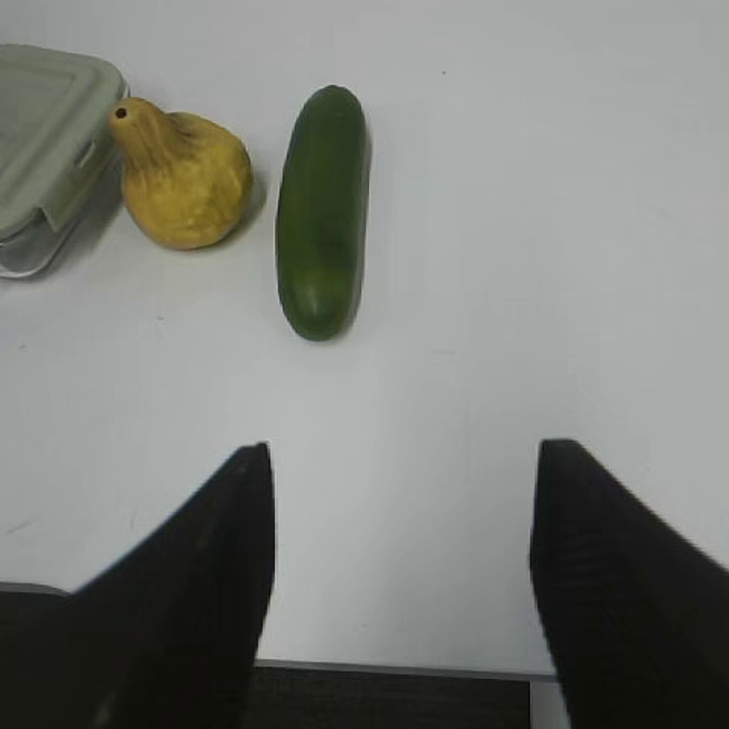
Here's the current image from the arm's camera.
Query: Looking at the cucumber at (321, 220), how wide is it?
Result: Roughly 4.9 centimeters
Query: How much is the distance from the box lid at (14, 122) to the cucumber at (321, 220)?
Result: Roughly 16.1 centimeters
